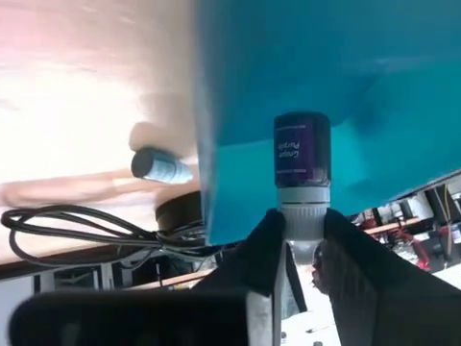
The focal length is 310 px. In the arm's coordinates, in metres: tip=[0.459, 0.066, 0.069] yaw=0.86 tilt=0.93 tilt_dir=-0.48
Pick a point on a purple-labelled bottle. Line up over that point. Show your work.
Purple-labelled bottle: pixel (301, 126)
Where the gripper would land: (239, 52)
Error right in the picture: about 0.009 m
Error up in the picture: about 0.020 m, after correcting for the viewing angle (in raw pixels, the point is below the landing spot)
Picture right, in the arm's axes = (cos(yaw), sin(yaw)) = (cos(0.86), sin(0.86)) = (0.652, 0.758)
Picture up, in the arm's axes = (-sin(yaw), cos(yaw)) = (-0.758, 0.652)
Move = error right * picture right + error up * picture up = 0.009 * (0.652, 0.758) + 0.020 * (-0.758, 0.652) = (-0.009, 0.020) m
New position = tip + move = (0.459, 0.066) + (-0.009, 0.020) = (0.450, 0.086) m
Length of the move = sqrt((-0.009)^2 + 0.020^2) = 0.022 m
Lined up to begin with (within 0.02 m)? 0.022 >= 0.02, so no
